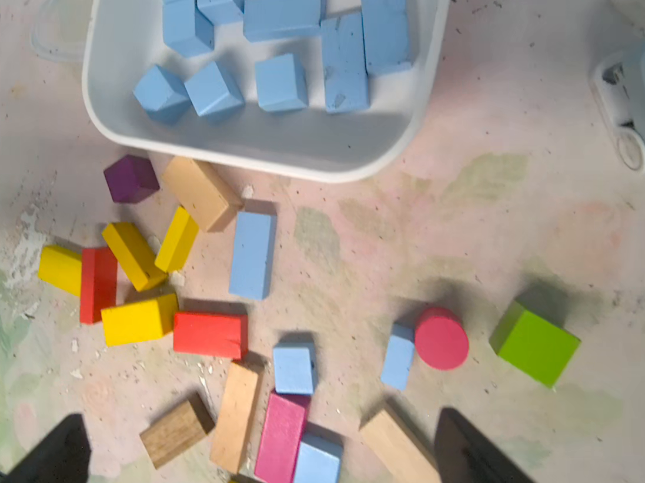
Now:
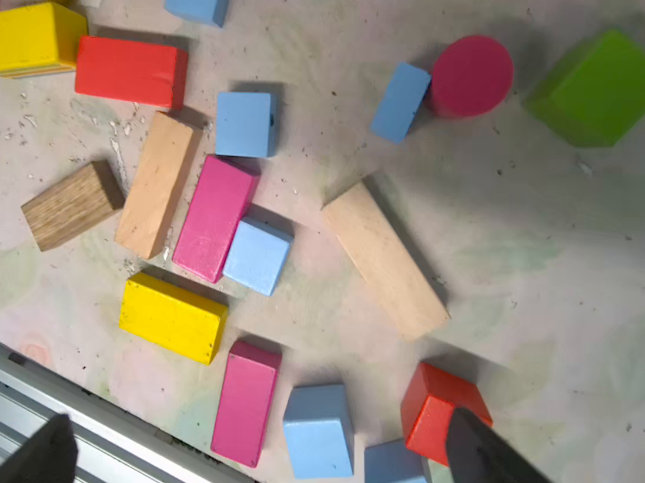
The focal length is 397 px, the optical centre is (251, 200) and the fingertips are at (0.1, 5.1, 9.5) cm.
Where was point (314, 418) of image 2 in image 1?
out of view
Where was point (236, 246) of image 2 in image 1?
[301, 461]
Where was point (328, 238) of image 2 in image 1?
[369, 447]
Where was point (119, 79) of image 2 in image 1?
[203, 341]
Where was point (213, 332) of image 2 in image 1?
out of view
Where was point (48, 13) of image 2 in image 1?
[155, 306]
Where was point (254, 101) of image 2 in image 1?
[297, 354]
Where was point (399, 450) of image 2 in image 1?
out of view
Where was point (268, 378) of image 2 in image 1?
out of view
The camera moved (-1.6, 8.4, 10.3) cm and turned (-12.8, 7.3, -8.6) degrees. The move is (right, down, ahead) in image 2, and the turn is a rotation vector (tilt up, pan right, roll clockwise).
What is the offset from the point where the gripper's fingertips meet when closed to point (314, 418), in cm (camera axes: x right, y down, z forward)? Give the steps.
Match in image 1: out of view, so can't triangulate
Estimated depth ~ 19.7 cm
Right of the camera ~ 3.1 cm
Down from the camera ~ 10.1 cm
Offset = (right, down, depth) - fingertips = (3.1, 10.1, 19.7) - (0.1, 5.1, 9.5) = (3.0, 5.0, 10.2) cm
Between the fingers? no
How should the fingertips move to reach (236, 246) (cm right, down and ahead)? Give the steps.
Match in image 1: (301, 461)
Lens distortion: small, but non-square pixels can throw off triangulation
Estimated depth ~ 20.9 cm
Right of the camera = (x - centre x) * depth / focal length = (236 - 251) * 20.9 / 397 = -0.8 cm
Down from the camera = (y - centre y) * depth / focal length = (246 - 200) * 20.9 / 397 = 2.4 cm
Offset = (right, down, depth) - fingertips = (-0.8, 2.4, 20.9) - (0.1, 5.1, 9.5) = (-0.9, -2.7, 11.4) cm
Between the fingers? no
